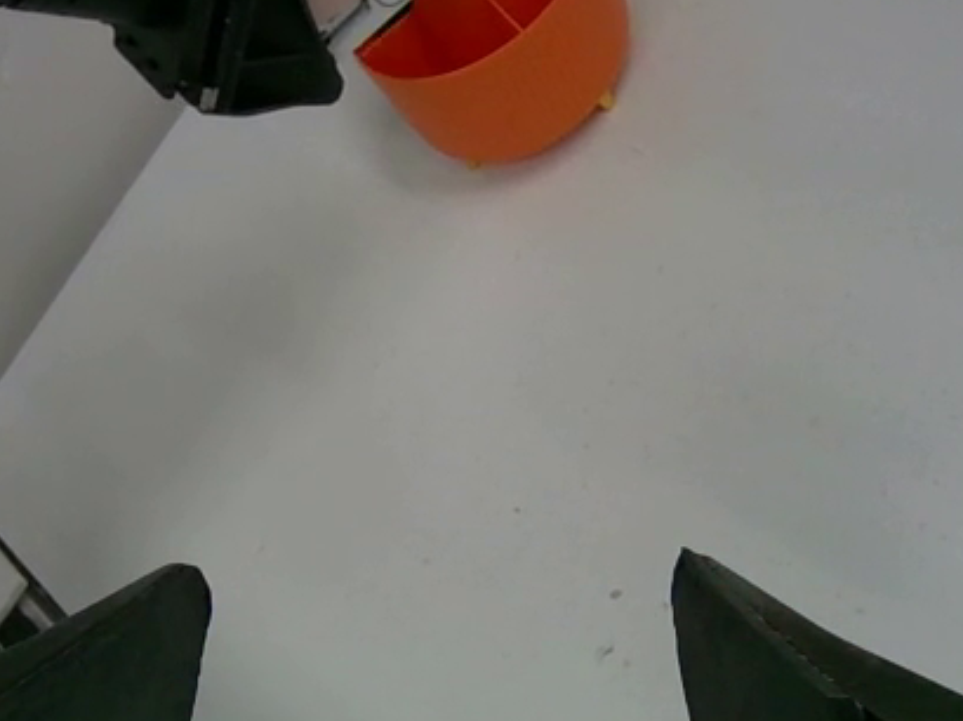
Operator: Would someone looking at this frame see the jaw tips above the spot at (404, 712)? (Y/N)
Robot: Y
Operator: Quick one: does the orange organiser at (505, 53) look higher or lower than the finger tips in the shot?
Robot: higher
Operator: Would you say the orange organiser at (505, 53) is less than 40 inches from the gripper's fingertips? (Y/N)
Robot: Y
